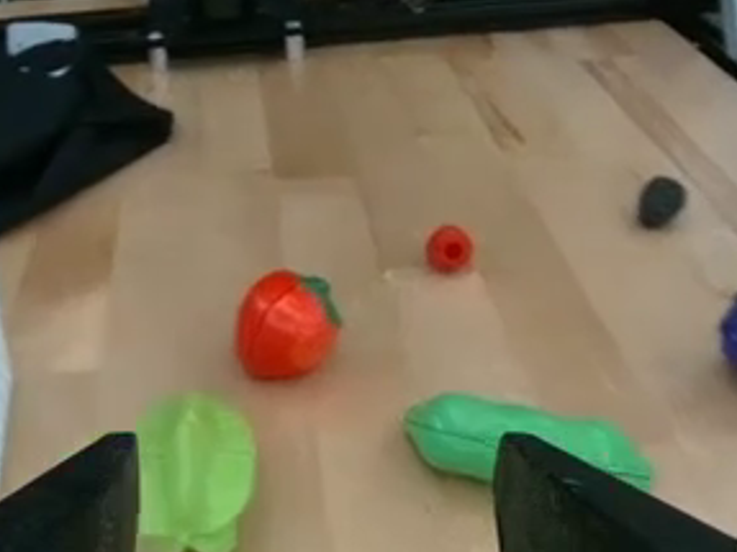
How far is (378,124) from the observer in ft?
1.86

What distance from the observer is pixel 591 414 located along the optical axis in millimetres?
356

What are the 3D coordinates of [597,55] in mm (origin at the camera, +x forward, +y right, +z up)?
(667, 168, 165)

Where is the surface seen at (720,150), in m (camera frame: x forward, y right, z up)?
(0.547, 0.211, 0.075)

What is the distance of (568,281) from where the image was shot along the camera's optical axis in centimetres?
43.2

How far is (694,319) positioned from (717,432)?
0.07 m

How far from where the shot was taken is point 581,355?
1.268 feet

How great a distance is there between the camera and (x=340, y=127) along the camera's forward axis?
56.4 cm

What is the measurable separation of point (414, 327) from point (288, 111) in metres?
0.25

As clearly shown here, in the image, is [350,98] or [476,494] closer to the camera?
[476,494]

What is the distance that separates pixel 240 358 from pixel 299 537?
92 millimetres

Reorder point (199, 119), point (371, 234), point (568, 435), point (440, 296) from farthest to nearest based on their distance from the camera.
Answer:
point (199, 119), point (371, 234), point (440, 296), point (568, 435)

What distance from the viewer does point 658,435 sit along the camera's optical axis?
34.8 cm

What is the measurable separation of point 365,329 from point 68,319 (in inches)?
5.76

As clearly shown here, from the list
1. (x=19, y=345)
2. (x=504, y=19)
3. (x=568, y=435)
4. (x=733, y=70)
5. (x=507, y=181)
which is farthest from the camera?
(x=504, y=19)

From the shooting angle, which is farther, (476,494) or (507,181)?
(507,181)

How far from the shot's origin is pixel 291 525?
302 mm

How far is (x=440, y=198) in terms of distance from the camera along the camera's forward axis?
1.616 feet

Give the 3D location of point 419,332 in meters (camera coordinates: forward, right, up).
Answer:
(0.396, 0.022, -0.027)

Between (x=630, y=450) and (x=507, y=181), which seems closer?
(x=630, y=450)

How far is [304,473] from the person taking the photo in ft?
1.06

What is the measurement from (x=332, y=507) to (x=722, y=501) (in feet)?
0.47

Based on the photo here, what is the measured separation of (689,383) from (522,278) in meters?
0.10
